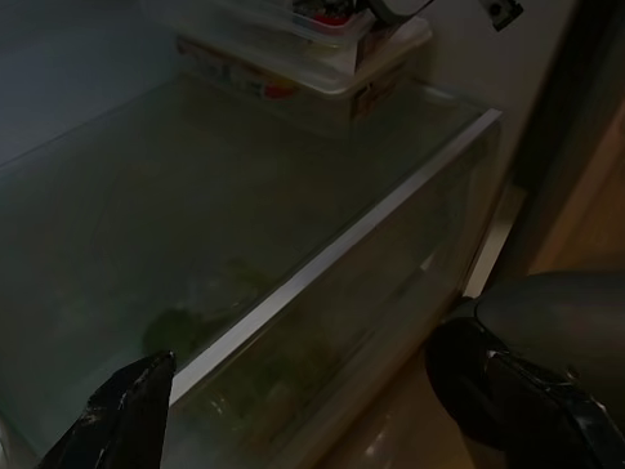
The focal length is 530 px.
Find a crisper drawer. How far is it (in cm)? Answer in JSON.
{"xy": [259, 306], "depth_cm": 36.6}
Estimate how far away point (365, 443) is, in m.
0.660
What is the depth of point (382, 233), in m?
0.441
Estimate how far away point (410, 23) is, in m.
0.474
